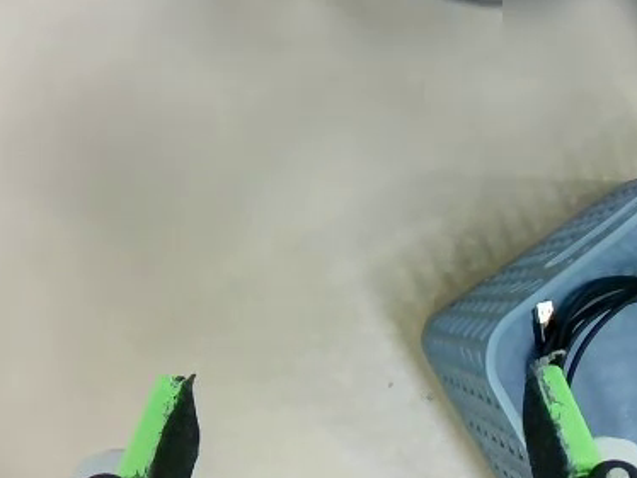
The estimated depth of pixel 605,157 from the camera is 40 centimetres.
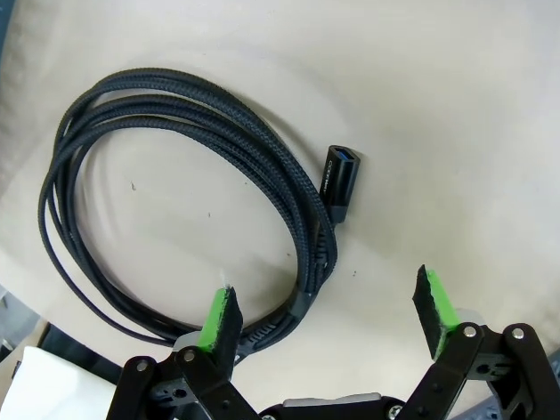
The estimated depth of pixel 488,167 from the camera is 13 centimetres.
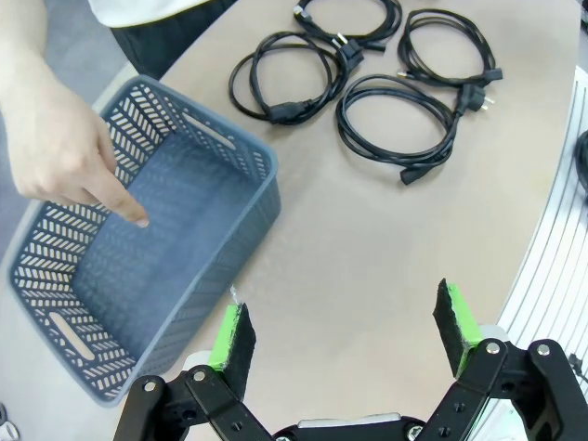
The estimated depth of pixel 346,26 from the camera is 48 centimetres.
